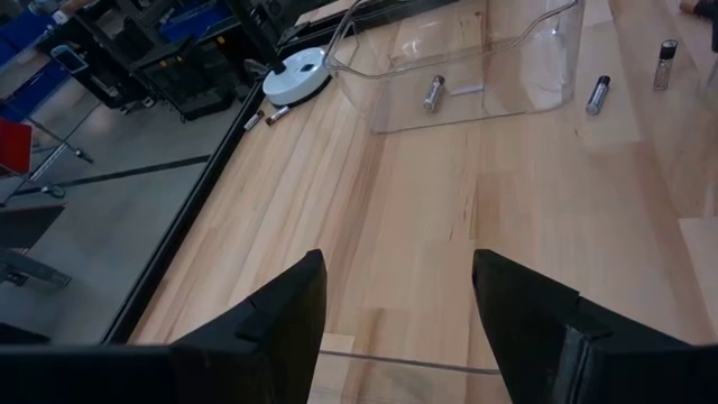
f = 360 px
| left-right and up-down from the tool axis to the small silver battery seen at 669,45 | right 0.241m; up 0.078m |
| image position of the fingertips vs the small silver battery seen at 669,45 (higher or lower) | lower |
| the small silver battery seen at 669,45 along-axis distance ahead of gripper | 0.227m |
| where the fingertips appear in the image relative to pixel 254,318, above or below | above |
